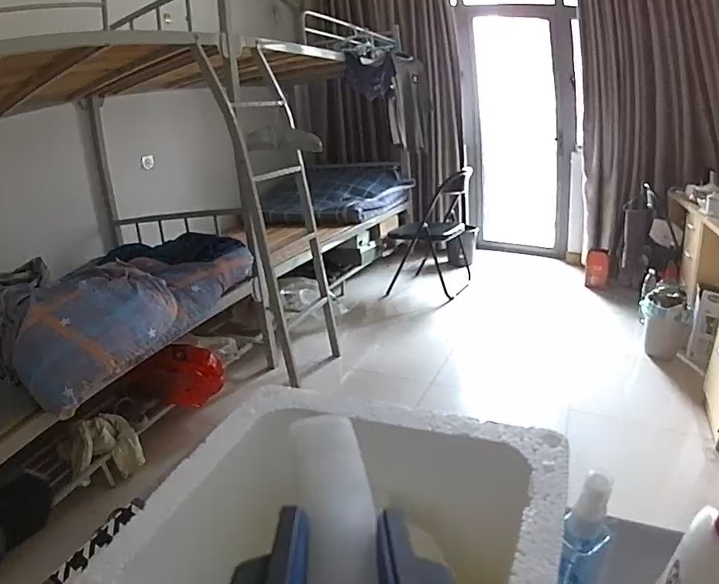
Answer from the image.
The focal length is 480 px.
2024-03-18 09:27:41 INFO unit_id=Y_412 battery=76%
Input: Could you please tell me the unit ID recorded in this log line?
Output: The unit ID is Y_412.
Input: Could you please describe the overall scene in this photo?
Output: The photo shows a dormitory-style room with metal bunk beds along the left wall and a bright glass door framed by curtains at the back. A folding chair stands near the door, and a desk and a bin are on the right. In the foreground, a gripper holds a white cylindrical object over an open foam container.
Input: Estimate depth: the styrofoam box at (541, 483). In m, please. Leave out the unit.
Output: 0.17
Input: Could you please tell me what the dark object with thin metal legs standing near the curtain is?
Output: It is a folding chair.
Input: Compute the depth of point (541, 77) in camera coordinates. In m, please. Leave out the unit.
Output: 3.03
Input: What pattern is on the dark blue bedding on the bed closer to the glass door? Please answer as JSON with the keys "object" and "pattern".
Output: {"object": "dark blue bedding", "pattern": "plaid"}
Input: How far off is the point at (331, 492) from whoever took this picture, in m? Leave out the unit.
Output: 0.12
